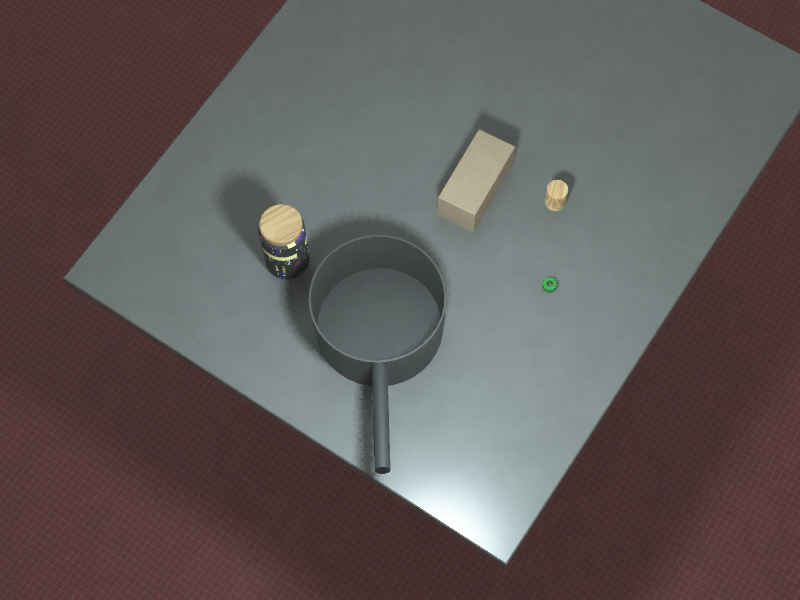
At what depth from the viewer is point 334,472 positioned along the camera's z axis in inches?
121.16

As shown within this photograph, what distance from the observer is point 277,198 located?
247.6 cm

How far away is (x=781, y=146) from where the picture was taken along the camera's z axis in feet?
10.933

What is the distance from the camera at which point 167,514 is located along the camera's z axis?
10.007ft

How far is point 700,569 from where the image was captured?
117.99 inches

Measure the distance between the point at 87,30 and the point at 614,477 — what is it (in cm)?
150.0

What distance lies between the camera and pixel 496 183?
243.3 centimetres

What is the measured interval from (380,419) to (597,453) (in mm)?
987

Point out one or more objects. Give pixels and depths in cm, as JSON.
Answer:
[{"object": "cylinder", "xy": [556, 195], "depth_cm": 242.5}, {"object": "jar", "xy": [284, 241], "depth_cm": 229.7}]

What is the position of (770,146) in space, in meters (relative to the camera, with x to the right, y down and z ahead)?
(0.587, -0.243, 2.500)

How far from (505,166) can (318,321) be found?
37.6cm

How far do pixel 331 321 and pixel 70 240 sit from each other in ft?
3.490

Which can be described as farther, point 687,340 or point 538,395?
point 687,340

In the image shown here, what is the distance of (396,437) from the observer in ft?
7.635

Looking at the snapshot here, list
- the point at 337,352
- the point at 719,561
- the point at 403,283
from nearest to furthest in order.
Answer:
the point at 337,352
the point at 403,283
the point at 719,561

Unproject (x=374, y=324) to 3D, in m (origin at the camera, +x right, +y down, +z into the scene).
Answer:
(-0.039, 0.037, 2.390)

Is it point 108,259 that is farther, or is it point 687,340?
point 687,340

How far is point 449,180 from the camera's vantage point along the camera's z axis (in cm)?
241.3
